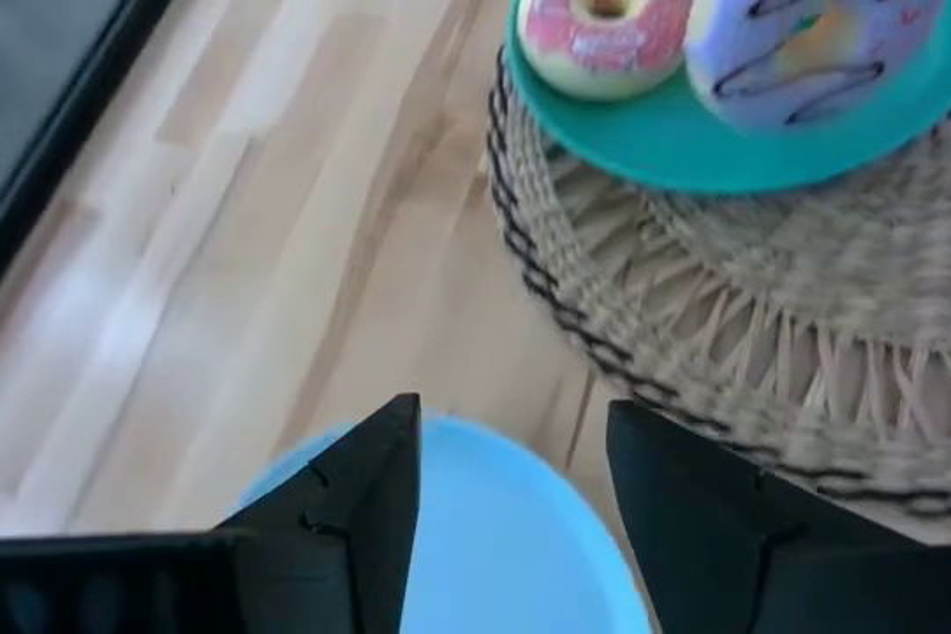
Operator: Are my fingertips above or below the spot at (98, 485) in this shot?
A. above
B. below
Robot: A.
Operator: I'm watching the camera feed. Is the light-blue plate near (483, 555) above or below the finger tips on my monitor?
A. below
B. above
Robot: A.
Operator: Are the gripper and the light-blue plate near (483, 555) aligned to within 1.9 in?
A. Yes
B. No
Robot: B.
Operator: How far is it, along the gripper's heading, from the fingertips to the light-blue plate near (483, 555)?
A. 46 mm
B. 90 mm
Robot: B.
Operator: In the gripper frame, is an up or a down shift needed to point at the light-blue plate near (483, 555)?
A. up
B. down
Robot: B.
